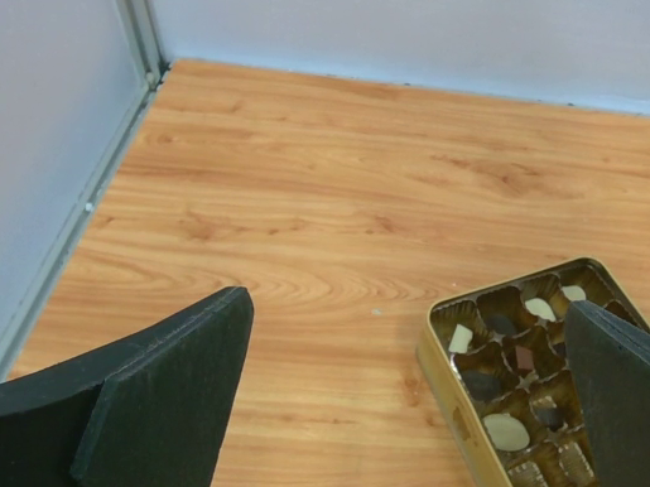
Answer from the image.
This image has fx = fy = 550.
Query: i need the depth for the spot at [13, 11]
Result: roughly 51.1 centimetres
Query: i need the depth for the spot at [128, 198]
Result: roughly 58.8 centimetres
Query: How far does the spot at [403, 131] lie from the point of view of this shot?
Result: roughly 65.7 centimetres
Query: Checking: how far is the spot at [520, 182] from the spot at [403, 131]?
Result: roughly 15.4 centimetres
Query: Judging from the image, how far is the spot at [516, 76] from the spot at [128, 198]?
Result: roughly 49.6 centimetres
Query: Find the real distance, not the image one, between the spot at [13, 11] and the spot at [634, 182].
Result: roughly 65.5 centimetres
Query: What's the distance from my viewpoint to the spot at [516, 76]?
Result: roughly 69.3 centimetres
